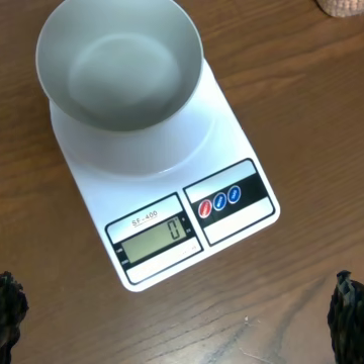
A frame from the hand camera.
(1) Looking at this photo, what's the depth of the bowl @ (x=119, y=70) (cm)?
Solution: 27.8 cm
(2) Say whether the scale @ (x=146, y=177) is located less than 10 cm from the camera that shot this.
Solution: no
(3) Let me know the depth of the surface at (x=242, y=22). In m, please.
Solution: 0.347 m
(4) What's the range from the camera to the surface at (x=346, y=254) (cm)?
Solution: 30.8 cm
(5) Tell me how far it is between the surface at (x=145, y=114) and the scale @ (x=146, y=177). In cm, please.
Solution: 5.1 cm
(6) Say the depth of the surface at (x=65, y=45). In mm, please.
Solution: 255 mm
